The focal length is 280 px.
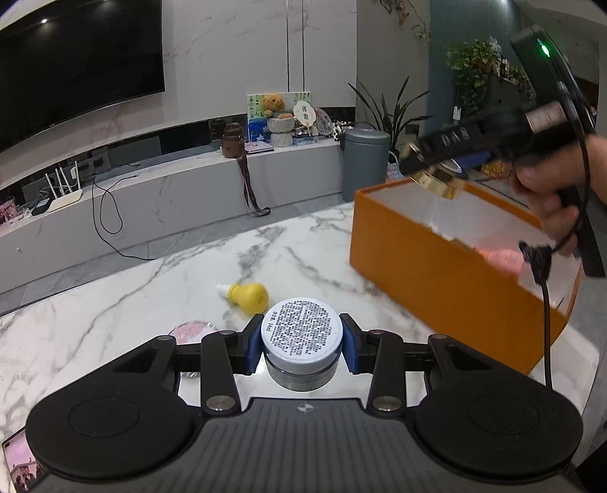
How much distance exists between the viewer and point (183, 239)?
1.211 metres

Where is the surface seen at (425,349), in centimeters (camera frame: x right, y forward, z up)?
(4.3, 9.0, -3.5)

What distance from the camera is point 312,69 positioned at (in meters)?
1.380

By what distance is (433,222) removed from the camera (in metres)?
0.481

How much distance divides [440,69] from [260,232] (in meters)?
2.249

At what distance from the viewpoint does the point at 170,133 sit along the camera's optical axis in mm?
1249

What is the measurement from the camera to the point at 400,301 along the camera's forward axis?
33.3cm

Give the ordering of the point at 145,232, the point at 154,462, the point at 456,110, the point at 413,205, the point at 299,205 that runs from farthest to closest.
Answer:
the point at 456,110, the point at 299,205, the point at 145,232, the point at 413,205, the point at 154,462

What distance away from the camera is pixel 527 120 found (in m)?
0.120

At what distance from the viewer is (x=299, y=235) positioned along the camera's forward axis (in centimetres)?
47.4

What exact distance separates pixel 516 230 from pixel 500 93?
245.7 centimetres

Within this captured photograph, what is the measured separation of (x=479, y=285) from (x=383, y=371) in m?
0.209

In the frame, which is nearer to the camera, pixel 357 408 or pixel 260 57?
pixel 357 408

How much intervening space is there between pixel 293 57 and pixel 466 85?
5.120 feet

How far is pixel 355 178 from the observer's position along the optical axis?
4.631 ft

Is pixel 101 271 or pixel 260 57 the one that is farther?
pixel 260 57

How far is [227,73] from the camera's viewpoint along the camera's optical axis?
3.907 feet

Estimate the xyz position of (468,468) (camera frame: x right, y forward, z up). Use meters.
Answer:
(0.031, 0.035, -0.041)

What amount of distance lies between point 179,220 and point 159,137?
0.470m

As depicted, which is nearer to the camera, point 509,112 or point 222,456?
point 222,456

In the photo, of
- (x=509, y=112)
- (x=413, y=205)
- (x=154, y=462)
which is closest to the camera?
(x=154, y=462)

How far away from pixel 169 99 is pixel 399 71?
1518 millimetres

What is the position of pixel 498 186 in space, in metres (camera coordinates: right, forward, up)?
(1.578, 1.876, 0.544)
